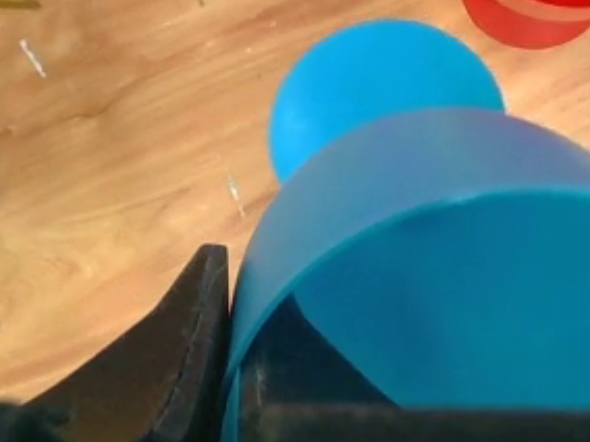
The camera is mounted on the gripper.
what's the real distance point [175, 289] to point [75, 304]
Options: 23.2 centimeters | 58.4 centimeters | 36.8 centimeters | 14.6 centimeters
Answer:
36.8 centimeters
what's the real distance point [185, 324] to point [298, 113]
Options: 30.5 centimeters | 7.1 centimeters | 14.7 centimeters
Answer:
14.7 centimeters
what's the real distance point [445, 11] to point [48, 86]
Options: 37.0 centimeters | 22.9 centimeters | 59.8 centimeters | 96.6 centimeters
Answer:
22.9 centimeters
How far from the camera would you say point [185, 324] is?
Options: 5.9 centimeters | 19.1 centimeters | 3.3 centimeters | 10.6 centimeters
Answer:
10.6 centimeters
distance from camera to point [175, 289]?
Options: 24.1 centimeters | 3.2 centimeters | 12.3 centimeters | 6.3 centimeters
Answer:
12.3 centimeters
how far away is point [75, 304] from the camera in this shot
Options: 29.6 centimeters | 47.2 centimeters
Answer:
47.2 centimeters
